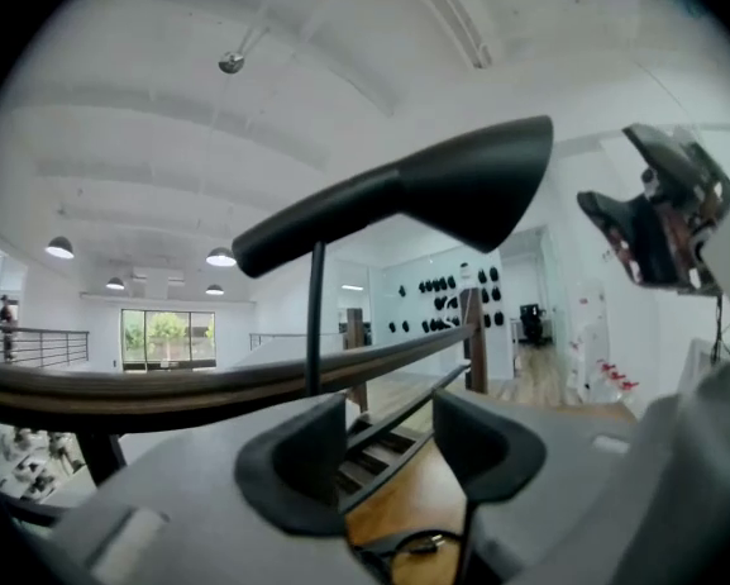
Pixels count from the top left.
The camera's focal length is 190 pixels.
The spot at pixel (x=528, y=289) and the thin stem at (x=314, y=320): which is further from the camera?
the spot at pixel (x=528, y=289)

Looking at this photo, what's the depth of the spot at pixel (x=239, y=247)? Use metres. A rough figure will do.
0.17 m

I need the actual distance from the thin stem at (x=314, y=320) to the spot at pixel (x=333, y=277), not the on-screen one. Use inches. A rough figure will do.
142 in

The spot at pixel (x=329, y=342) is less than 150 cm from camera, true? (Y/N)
N

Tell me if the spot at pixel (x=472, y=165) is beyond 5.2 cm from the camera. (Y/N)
Y

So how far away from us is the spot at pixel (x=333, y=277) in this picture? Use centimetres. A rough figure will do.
371 cm

